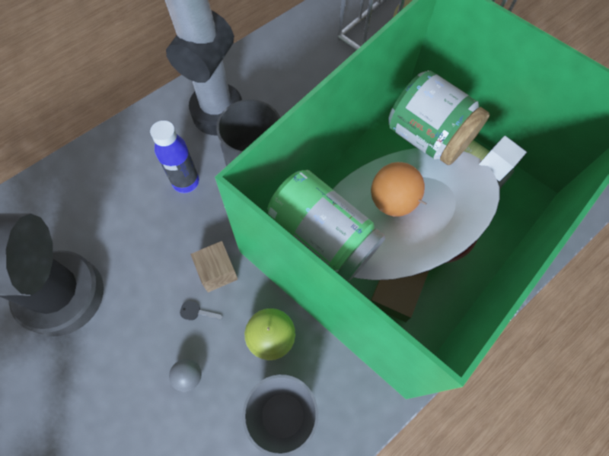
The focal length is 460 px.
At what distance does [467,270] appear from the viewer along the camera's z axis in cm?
65.4

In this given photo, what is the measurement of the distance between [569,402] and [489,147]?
918mm

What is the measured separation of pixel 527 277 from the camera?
449 millimetres

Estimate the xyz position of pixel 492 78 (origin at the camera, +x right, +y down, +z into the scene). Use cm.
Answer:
(26.2, -20.8, 63.7)

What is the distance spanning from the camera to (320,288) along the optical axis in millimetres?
483

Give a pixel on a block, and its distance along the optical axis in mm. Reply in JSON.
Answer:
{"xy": [214, 267], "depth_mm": 606}

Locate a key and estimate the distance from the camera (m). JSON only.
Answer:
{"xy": [195, 311], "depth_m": 0.624}

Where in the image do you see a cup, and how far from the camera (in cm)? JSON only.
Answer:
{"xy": [280, 415], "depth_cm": 57.4}

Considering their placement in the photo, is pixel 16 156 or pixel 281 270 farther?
pixel 16 156

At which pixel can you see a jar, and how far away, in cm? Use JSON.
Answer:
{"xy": [325, 223], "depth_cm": 47.3}

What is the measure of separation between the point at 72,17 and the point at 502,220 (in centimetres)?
183.4

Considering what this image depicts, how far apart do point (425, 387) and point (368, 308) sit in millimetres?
132

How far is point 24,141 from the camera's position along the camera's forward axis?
156.9cm

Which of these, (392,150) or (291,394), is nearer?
(291,394)

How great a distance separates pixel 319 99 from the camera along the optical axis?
524mm

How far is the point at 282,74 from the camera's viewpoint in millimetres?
792

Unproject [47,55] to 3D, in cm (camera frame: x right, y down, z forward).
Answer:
(-96.5, -64.7, 171.9)

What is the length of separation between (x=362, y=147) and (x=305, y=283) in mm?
303

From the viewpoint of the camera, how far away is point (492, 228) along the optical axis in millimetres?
680

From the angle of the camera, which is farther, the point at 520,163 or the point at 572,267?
the point at 572,267

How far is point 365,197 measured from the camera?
0.631 metres
